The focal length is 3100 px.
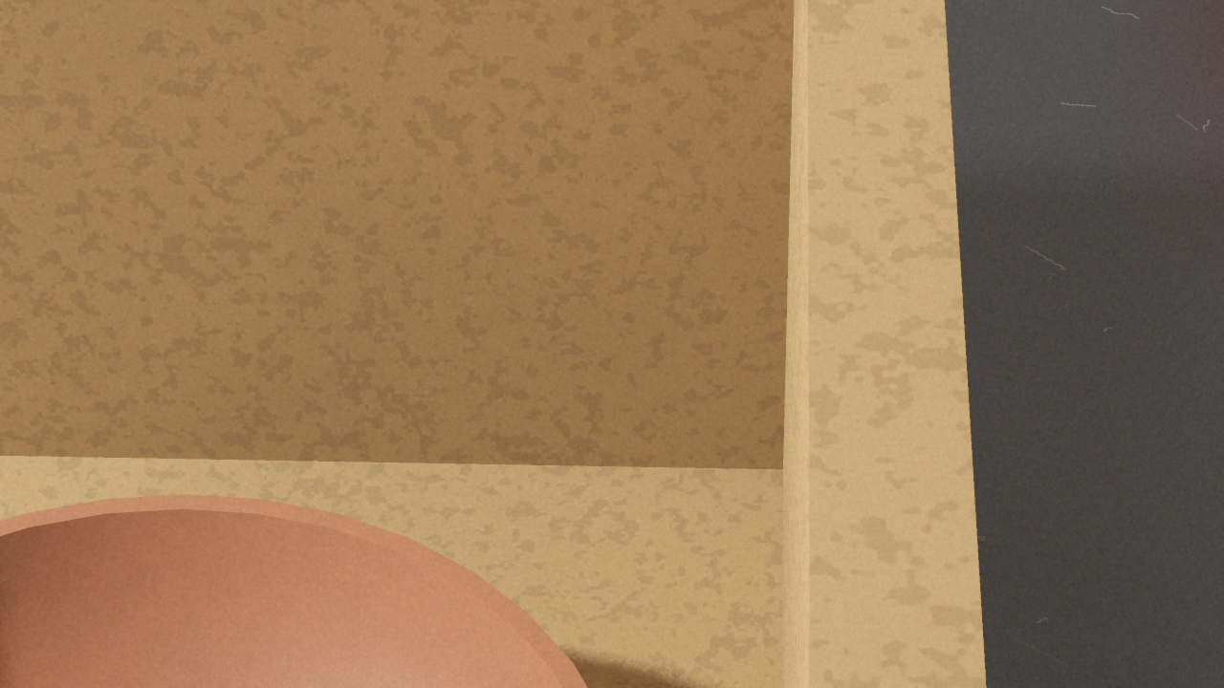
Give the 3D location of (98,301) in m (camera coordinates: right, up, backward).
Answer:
(-0.080, 0.007, -0.481)

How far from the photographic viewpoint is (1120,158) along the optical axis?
562 millimetres

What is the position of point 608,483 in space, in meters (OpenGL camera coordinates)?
(-0.001, -0.022, -0.496)

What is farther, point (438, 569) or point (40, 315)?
point (40, 315)

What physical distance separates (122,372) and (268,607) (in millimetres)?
66

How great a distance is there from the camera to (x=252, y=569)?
1.445ft

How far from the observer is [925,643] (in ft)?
0.785

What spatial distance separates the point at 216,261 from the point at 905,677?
0.254m

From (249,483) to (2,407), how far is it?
0.041 metres

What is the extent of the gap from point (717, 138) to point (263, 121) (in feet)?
0.219

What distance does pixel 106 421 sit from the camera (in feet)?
1.632

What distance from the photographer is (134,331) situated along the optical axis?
1.589 feet

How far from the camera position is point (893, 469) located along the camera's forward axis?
0.834 feet

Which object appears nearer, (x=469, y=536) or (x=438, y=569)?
(x=438, y=569)

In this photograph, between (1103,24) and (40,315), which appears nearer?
(40,315)

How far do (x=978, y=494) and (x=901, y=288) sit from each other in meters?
0.229

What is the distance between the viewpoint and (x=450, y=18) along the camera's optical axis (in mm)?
442

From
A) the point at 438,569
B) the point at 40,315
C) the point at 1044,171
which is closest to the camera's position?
the point at 438,569

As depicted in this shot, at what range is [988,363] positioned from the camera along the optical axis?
52.0 centimetres

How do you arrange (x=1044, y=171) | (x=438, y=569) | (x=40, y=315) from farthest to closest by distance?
1. (x=1044, y=171)
2. (x=40, y=315)
3. (x=438, y=569)

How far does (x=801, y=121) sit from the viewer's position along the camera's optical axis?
33.5 cm

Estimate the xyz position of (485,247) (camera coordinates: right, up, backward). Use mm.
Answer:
(-19, 15, -470)
